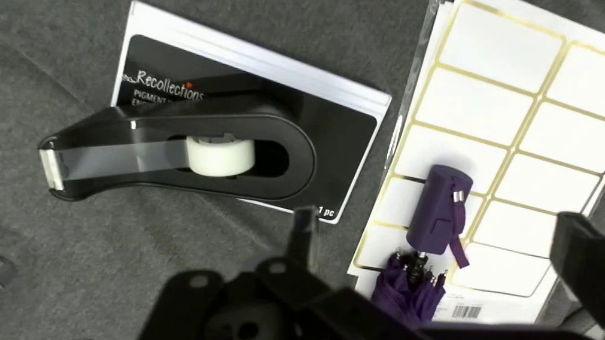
the black tape dispenser at (x=273, y=183) width, estimated (cm) = 6.1
the black-and-white box at (x=345, y=153) depth (from camera) (cm) = 37.3
